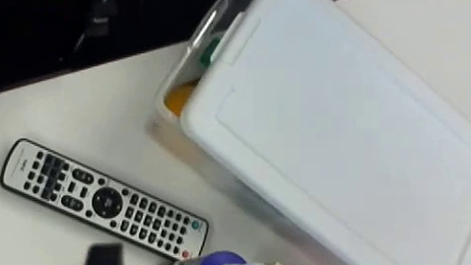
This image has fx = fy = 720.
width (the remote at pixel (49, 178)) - 4.9cm
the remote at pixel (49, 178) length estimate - 21.1cm
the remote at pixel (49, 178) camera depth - 67.5cm
